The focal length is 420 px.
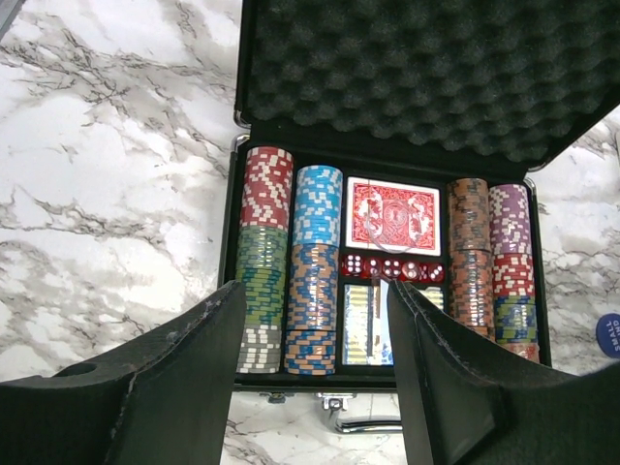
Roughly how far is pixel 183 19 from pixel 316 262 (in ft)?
0.902

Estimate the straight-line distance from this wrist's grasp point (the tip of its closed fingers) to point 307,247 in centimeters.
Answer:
18.6

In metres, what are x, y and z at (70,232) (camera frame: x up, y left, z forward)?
(0.000, 0.191, 0.347)

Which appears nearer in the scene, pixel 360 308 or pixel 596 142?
pixel 360 308

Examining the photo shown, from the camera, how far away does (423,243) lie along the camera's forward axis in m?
0.377

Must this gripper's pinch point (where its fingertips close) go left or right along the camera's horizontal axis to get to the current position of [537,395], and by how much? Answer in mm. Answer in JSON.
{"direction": "right", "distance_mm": 21}

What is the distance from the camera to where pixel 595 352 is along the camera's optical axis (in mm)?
413

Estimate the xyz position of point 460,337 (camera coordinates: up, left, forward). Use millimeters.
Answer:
(-23, -34, 91)

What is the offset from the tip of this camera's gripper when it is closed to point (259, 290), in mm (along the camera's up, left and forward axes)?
(-23, 41, 168)

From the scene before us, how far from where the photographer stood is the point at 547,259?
1.408 ft

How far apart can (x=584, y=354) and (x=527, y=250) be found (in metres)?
0.143

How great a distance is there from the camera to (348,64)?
0.309m

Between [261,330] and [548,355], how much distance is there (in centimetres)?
26.0

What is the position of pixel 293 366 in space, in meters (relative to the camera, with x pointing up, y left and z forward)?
(-0.100, 0.012, 0.313)

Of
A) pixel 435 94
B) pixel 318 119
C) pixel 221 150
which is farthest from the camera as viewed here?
pixel 221 150

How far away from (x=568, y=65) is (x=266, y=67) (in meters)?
0.225

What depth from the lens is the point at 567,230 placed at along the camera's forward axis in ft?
1.453

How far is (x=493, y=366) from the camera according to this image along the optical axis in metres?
0.072

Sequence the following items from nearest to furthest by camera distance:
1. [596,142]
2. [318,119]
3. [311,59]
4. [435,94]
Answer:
[311,59] → [435,94] → [318,119] → [596,142]

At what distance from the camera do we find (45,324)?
0.328m

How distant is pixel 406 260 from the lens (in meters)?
0.369

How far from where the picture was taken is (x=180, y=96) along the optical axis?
1.294 ft

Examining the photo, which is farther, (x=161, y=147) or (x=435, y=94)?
(x=161, y=147)

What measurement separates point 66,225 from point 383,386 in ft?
0.931

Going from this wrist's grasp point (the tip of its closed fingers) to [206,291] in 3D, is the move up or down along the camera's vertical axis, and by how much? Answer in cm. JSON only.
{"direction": "down", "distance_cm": 2.8}

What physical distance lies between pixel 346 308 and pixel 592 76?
265 millimetres

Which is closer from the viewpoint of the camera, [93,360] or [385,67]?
[93,360]
